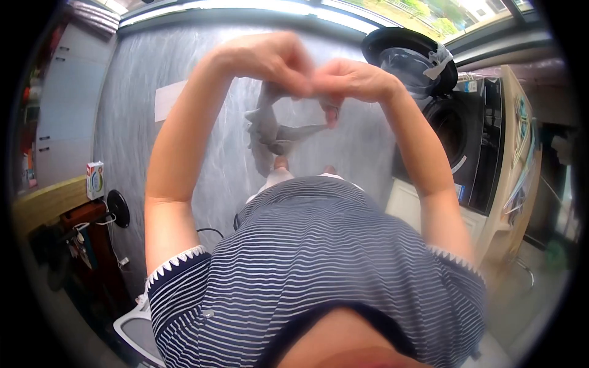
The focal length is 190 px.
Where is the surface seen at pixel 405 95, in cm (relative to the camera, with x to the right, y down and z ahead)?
(14.6, -11.1, 21.0)

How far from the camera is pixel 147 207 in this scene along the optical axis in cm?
18.9

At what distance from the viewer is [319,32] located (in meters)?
1.01

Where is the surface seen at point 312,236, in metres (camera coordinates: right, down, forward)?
(0.016, 0.065, 0.202)

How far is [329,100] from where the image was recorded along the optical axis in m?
0.22

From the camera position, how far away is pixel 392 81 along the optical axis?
202 mm

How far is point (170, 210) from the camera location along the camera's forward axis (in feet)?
0.68

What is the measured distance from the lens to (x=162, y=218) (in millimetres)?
194

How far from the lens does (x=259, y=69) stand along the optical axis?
0.16 m

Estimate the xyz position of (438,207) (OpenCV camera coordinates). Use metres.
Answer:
(0.203, 0.043, 0.216)

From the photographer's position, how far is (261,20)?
0.95 metres

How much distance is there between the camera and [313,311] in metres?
0.13
